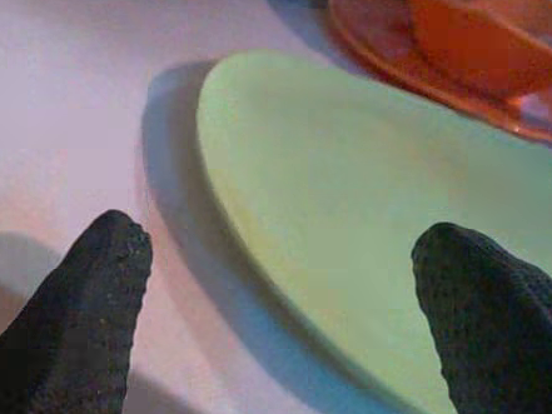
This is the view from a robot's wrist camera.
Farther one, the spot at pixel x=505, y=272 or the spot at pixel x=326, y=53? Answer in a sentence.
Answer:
The spot at pixel x=326, y=53 is the farther one.
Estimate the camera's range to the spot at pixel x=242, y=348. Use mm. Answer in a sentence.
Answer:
The camera is 155 millimetres from the spot at pixel x=242, y=348.
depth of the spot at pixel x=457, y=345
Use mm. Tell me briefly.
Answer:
Depth: 88 millimetres.
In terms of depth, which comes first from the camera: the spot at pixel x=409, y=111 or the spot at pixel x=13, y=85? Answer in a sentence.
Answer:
It's the spot at pixel x=13, y=85.
